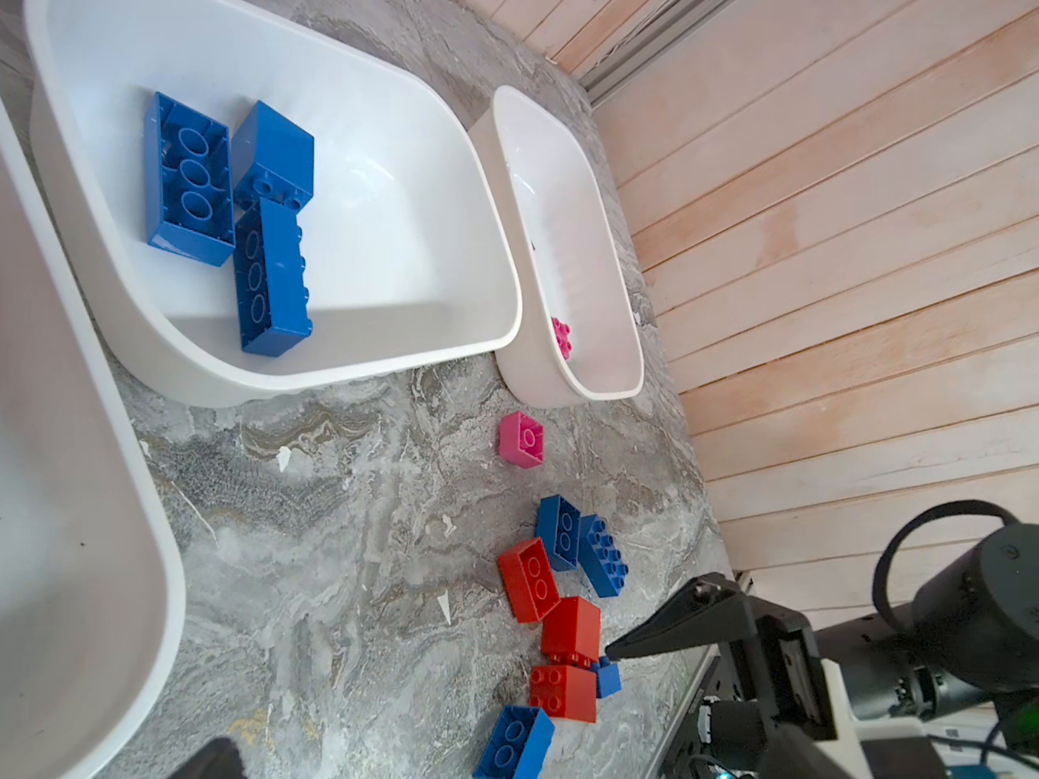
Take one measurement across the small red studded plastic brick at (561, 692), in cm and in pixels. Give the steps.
Real size ≈ 4.8 cm
Endpoints: (531, 691), (597, 695)
Apparent size = sqrt((597 - 531)^2 + (695 - 691)^2) = 66 px
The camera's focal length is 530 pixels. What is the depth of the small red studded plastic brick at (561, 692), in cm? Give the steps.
Distance from the camera = focal length * real size / apparent size = 530 * 4.8 / 66 = 38.5 cm
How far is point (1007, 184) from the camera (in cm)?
59.2
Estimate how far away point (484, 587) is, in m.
0.37
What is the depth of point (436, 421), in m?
0.37
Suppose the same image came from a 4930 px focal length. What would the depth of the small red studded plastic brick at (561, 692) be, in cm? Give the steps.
Distance from the camera = focal length * real size / apparent size = 4930 * 4.8 / 66 = 358.5 cm
